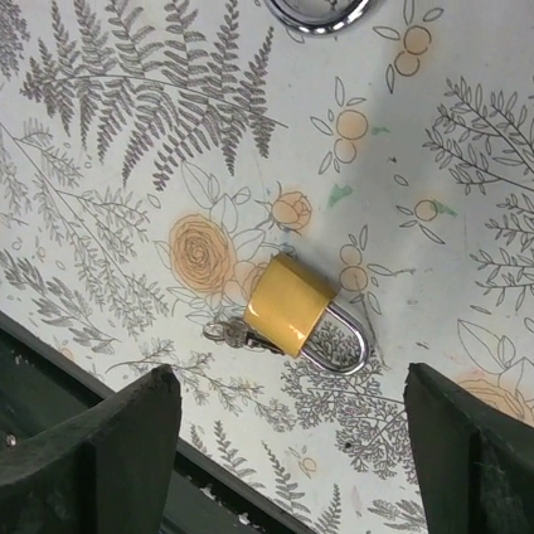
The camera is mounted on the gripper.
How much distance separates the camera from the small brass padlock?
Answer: 0.231 metres
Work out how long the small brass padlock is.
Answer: 0.058 metres
